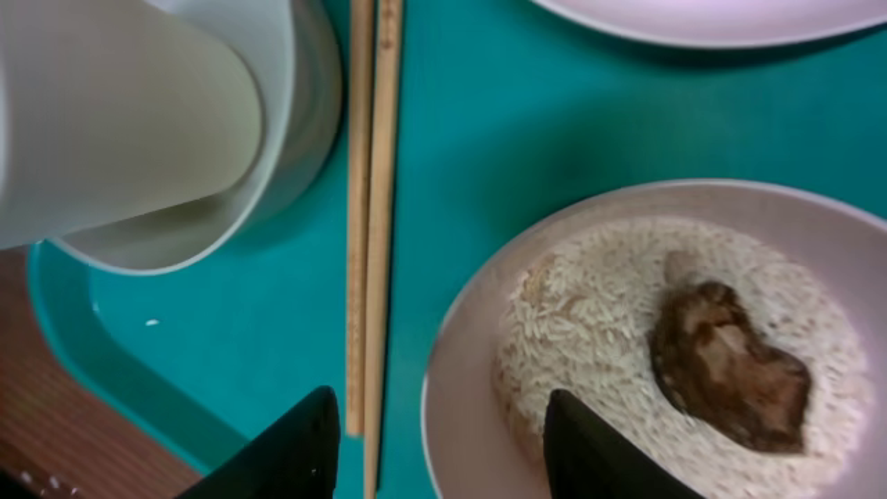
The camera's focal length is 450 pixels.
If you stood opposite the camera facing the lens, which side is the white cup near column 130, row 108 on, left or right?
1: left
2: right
2
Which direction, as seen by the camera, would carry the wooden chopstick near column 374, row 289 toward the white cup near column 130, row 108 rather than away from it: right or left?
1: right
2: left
2
